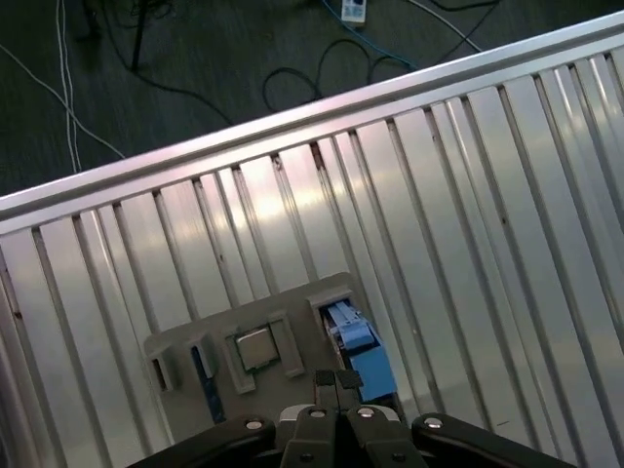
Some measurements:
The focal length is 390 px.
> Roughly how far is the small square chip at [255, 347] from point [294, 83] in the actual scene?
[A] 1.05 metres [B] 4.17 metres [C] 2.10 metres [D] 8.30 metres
A
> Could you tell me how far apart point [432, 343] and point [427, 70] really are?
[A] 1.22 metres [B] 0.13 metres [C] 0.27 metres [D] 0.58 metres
C
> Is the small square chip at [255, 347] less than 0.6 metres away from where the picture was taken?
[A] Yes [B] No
A
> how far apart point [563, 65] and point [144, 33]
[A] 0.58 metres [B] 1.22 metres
B
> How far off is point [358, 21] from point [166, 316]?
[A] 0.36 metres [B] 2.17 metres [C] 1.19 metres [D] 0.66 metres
C
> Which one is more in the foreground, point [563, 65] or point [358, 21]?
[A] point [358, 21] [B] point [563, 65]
B
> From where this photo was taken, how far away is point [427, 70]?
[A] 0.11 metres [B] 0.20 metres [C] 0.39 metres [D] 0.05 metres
C
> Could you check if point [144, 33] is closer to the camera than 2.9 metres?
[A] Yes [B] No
A
